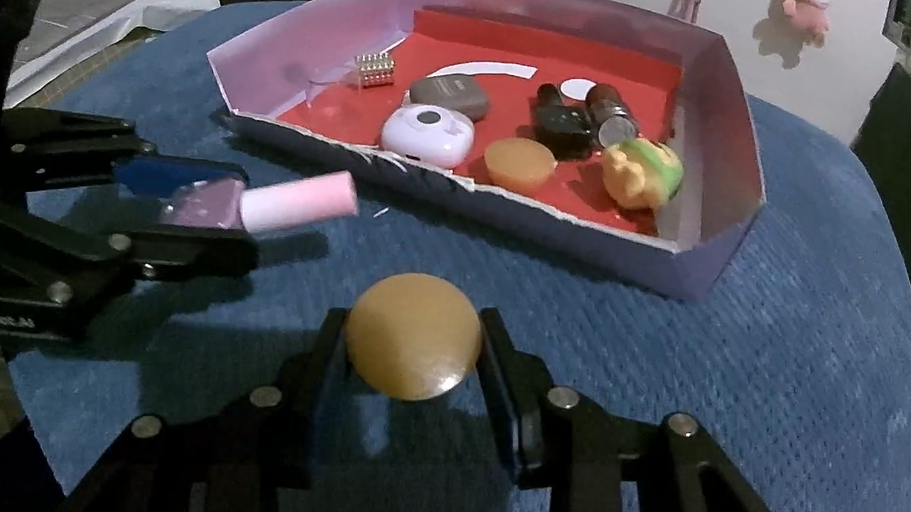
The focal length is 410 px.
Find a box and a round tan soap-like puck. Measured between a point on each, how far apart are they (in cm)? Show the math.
Box: at (741, 126), depth: about 15.9 cm
Round tan soap-like puck: at (415, 345), depth: about 10.7 cm
Gap across the image: about 18.7 cm
Depth gap = 15.9 - 10.7 = 5.2 cm
Straight-line distance = sqrt(gap across the image^2 + depth gap^2) = sqrt(18.7^2 + 5.2^2) = 19.4 cm
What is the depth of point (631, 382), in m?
0.140
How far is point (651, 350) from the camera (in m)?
0.148
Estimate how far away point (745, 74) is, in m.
0.939
